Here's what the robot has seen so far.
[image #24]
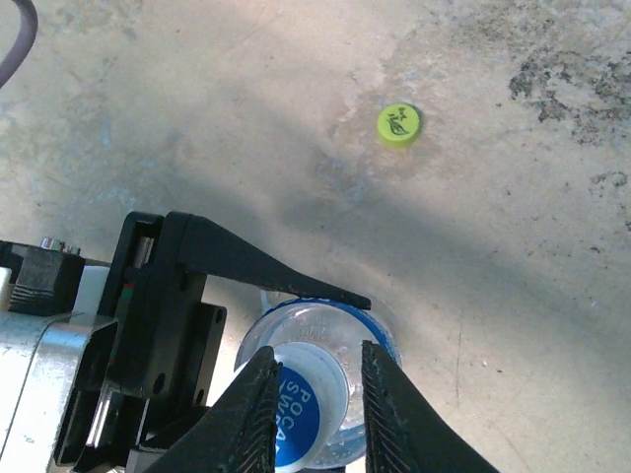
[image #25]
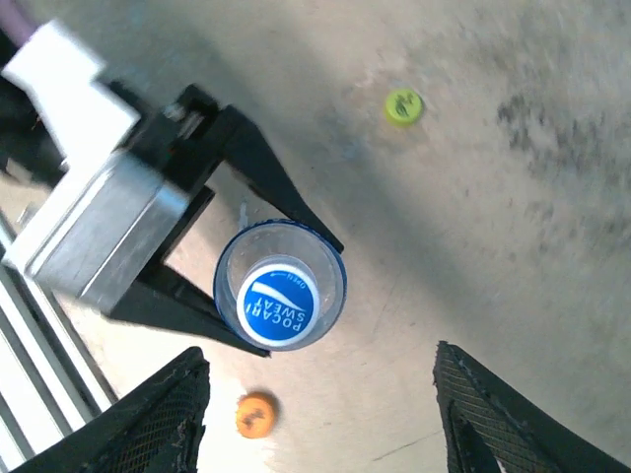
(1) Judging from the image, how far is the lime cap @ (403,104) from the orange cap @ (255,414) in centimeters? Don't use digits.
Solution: Twenty-six centimetres
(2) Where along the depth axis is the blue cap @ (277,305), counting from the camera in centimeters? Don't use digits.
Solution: Thirteen centimetres
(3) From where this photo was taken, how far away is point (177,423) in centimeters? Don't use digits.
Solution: Eight centimetres
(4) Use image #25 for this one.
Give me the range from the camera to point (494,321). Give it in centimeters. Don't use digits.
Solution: Thirty centimetres
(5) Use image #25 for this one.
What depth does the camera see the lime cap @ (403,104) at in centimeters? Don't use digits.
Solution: Thirty-one centimetres
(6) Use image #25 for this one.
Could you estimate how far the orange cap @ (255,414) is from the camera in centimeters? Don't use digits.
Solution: Twenty-seven centimetres
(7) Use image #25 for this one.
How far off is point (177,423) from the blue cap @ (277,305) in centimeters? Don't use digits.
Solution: Six centimetres
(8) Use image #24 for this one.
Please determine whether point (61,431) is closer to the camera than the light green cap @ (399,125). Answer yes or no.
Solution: Yes
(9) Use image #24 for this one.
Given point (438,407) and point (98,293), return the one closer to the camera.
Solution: Point (98,293)
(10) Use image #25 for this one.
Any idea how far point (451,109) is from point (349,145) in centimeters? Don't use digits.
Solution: Nine centimetres
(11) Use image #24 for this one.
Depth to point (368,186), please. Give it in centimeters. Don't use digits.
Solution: Twenty-eight centimetres
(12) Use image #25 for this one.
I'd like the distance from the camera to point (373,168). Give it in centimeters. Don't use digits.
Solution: Thirty-two centimetres
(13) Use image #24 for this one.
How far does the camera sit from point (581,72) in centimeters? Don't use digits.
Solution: Twenty-six centimetres
